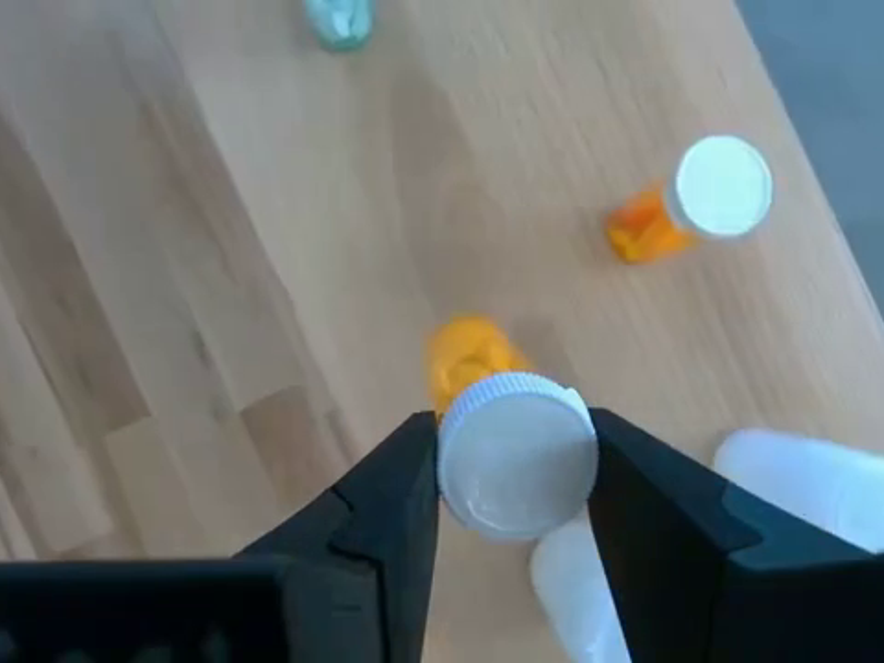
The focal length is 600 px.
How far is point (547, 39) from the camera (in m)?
0.216
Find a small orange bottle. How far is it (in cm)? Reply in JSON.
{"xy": [709, 205], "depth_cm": 15.3}
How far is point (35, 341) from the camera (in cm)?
33.3
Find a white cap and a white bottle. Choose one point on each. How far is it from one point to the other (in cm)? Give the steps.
White cap: pixel (516, 435), depth ≈ 9.2 cm
White bottle: pixel (569, 581), depth ≈ 20.4 cm
Offset in the image plane ≈ 7.5 cm
Depth offset = 20.4 − 9.2 = 11.2 cm
Distance = √(offset in the image plane² + depth offset²) = √(7.5² + 11.2²) = 13.5 cm
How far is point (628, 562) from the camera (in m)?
0.083
